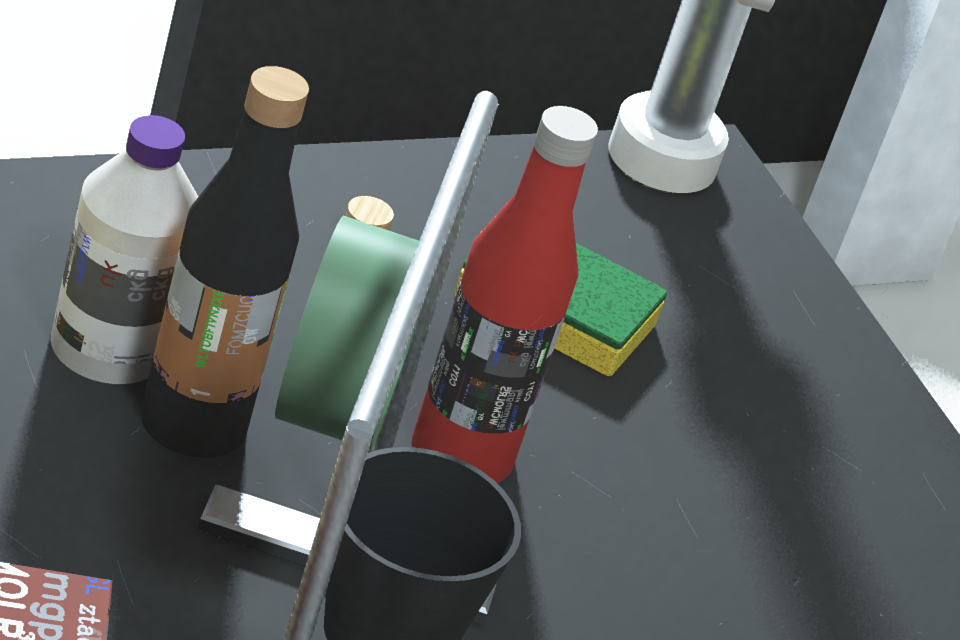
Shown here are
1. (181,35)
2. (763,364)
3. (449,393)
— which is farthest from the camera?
(181,35)

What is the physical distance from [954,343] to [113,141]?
84.1 cm

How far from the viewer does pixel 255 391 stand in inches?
67.29

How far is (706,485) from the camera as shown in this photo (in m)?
1.805

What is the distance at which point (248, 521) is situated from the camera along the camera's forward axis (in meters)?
1.667

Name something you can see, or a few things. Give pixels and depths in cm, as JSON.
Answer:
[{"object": "cup", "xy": [421, 535], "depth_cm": 143.3}]

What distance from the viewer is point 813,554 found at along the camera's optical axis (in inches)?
70.12

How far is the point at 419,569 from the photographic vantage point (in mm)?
1440

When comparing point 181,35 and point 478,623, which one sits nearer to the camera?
point 478,623

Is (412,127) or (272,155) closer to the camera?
(272,155)

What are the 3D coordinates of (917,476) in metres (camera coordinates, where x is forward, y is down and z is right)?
(1.861, 0.093, 0.259)

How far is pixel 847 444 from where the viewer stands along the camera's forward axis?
6.129ft

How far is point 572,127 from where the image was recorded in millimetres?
1635

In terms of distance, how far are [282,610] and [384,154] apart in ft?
1.414

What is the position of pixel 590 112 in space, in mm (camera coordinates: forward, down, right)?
(3087, -204, 109)

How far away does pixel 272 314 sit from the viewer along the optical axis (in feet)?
5.480

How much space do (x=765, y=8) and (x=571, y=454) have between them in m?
0.336

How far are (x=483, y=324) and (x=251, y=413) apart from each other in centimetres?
14.1
